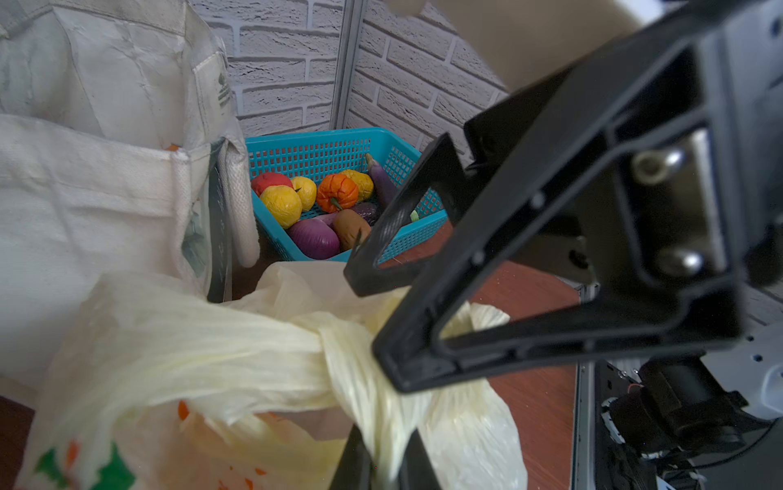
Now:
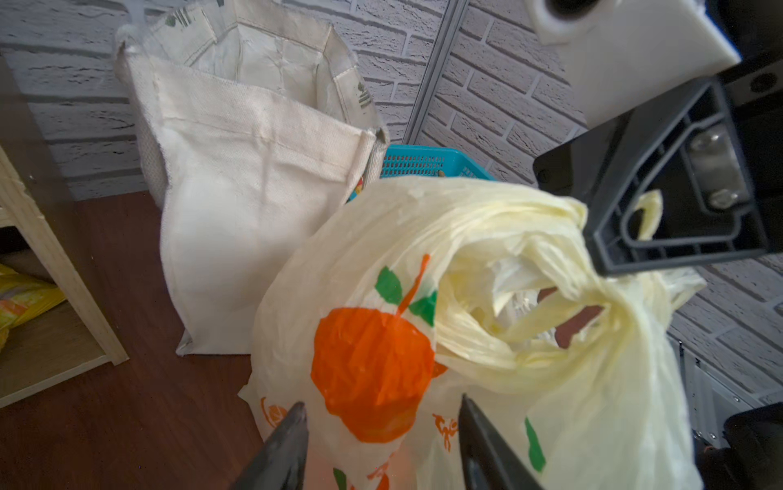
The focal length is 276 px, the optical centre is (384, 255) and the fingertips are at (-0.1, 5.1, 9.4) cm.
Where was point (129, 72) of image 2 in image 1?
out of view
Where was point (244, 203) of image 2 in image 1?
[51, 260]
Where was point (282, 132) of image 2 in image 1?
[59, 168]
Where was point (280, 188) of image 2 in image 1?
[96, 234]
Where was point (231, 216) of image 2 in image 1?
[37, 278]
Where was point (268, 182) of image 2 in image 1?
[73, 230]
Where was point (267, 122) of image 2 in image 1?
[31, 158]
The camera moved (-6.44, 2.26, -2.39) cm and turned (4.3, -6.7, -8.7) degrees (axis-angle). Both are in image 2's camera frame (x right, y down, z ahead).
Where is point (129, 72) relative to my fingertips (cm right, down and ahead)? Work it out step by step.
In image 1: out of view, so can't triangulate
Depth by eye: about 12.9 cm
Right of the camera: about -12.0 cm
Down from the camera: about -8.0 cm
Offset = (right, down, depth) - fingertips = (-12.0, -8.0, 12.9) - (-0.1, 5.1, 9.4) = (-11.9, -13.1, 3.5) cm
Between the fingers? no
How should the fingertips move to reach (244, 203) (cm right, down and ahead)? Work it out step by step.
In image 1: (51, 260)
Lens distortion: small
Corrected for the turn = (51, 260) rotated by (-4.3, 6.7, 8.7) degrees = (122, 237)
Parallax in x = 122 - 244 = -122 px
Pixels from centre = 122 - 384 = -262 px
Depth = (focal length * move right - pixels from centre * move ahead) / parallax = (276 * (-6.44) - (-262) * (-2.39)) / (-122) = (-1777.44 - 626.18) / (-122) = -2403.62 / (-122) = 19.7 cm
Right of the camera: about -10.0 cm
Down from the camera: about -3.5 cm
Offset = (right, down, depth) - fingertips = (-10.0, -3.5, 19.7) - (-0.1, 5.1, 9.4) = (-9.9, -8.6, 10.3) cm
Between the fingers? no
